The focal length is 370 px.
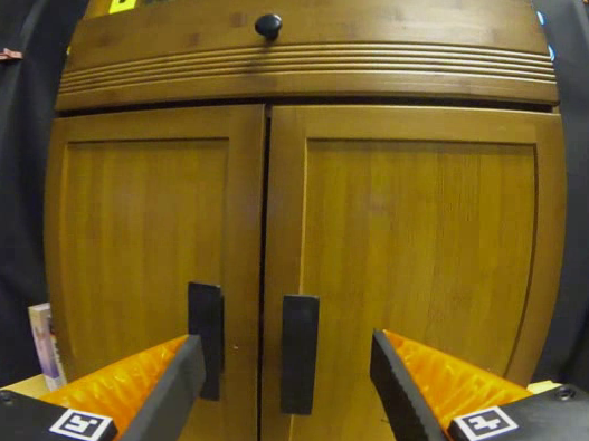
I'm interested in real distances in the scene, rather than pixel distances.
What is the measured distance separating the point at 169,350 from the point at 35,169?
3.194 ft

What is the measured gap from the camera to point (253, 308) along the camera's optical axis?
320 millimetres

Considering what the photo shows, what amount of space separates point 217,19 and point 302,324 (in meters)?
0.347

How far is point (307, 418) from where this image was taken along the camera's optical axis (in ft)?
1.056

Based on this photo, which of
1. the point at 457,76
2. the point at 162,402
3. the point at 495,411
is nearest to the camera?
the point at 495,411

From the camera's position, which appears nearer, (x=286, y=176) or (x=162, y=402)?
(x=162, y=402)

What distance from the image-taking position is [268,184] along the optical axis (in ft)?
1.014

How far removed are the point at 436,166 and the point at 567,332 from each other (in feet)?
3.634

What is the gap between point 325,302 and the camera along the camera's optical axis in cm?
30.9

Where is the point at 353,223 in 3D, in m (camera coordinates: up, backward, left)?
(-0.004, -0.299, -0.050)

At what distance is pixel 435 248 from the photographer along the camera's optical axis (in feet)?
0.947

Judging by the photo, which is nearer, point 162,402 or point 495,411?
point 495,411

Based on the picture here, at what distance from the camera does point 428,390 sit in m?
0.101

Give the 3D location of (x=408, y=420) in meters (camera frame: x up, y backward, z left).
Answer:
(-0.072, -0.092, -0.035)

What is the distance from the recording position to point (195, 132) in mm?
318

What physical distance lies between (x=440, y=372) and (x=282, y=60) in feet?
1.004

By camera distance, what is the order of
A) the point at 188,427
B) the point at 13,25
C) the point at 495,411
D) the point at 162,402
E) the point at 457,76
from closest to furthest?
the point at 495,411 < the point at 162,402 < the point at 457,76 < the point at 188,427 < the point at 13,25

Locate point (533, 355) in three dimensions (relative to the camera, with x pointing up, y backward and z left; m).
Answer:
(-0.161, -0.274, -0.234)

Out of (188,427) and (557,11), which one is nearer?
(188,427)

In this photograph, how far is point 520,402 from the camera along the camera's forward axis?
74 mm

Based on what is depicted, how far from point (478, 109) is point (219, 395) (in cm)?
38.7

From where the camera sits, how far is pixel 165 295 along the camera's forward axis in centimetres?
33.5

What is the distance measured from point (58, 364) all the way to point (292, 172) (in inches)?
24.29
